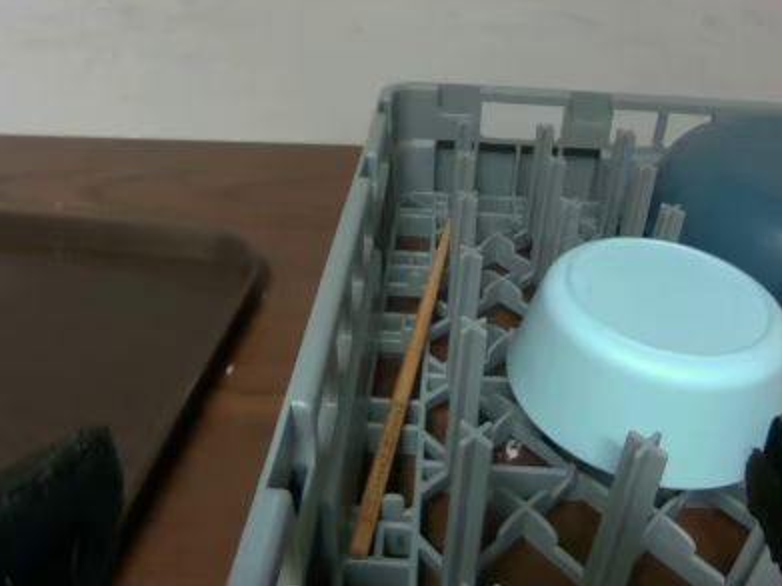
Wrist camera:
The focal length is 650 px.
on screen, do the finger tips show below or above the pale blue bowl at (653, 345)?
below

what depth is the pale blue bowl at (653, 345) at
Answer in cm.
around 24cm

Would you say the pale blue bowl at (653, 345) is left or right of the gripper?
right

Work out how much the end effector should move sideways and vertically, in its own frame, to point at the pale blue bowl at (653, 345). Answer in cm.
right: 8cm, down: 7cm

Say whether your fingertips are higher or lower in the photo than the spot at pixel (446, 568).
higher

